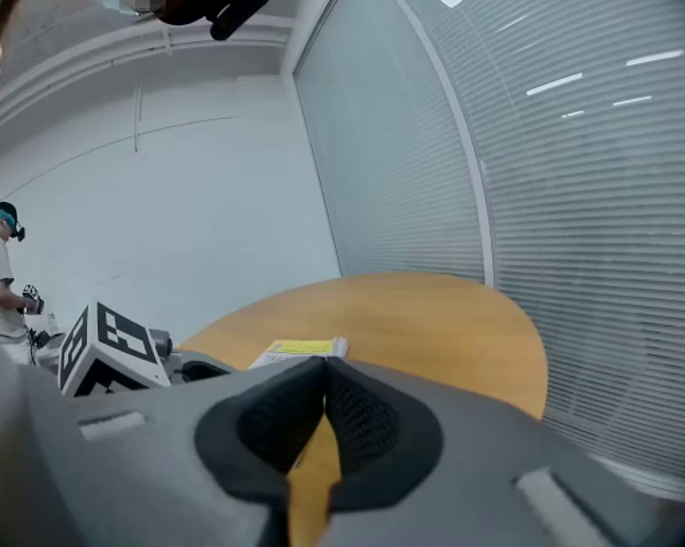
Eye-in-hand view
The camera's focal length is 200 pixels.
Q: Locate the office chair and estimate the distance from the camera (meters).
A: I can't spot any office chair.
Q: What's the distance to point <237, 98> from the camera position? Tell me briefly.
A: Its depth is about 1.32m.
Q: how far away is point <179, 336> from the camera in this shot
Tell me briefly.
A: Depth: 1.28m.
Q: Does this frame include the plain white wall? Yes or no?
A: Yes
